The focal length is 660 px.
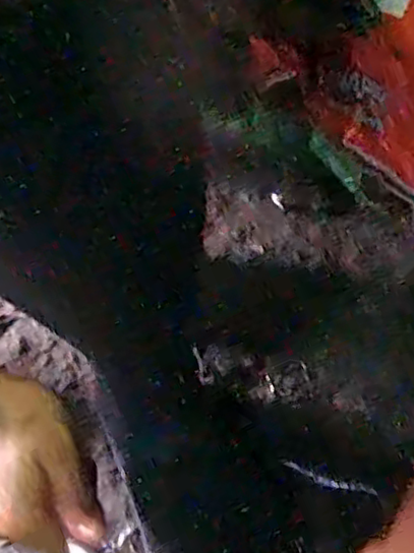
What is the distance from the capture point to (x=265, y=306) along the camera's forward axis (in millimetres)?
544

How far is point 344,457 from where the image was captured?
50.3 cm

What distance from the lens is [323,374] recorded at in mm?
529

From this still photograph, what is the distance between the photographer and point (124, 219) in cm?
55.8

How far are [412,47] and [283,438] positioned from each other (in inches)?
11.92

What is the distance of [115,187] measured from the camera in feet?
1.836

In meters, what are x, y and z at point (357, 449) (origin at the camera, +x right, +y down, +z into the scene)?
(0.119, 0.137, 0.503)

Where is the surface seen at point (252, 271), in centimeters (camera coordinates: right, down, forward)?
(3.9, -0.3, 55.3)

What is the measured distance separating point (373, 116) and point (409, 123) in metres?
0.030

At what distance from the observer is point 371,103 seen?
1.624 ft

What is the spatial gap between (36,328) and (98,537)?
1.038ft

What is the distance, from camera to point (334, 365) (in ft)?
1.735

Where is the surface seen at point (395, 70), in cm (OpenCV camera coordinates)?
(13.4, -14.4, 47.4)

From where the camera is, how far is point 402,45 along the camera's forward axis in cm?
46.4

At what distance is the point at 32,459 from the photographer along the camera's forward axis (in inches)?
14.18

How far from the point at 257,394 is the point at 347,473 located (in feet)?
0.313
